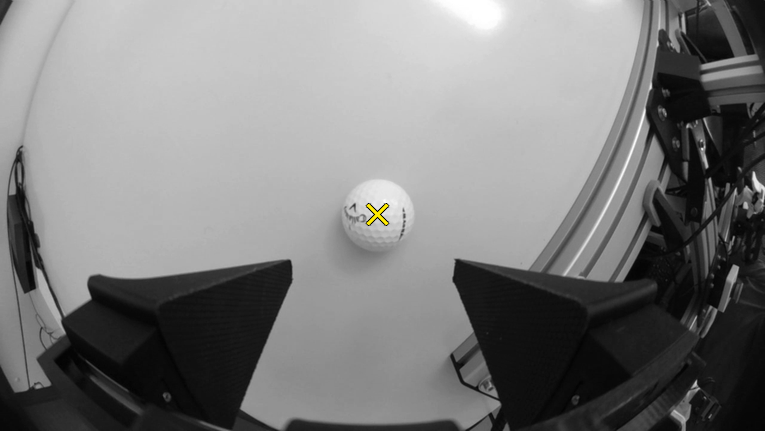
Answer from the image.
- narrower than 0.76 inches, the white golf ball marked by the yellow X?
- No
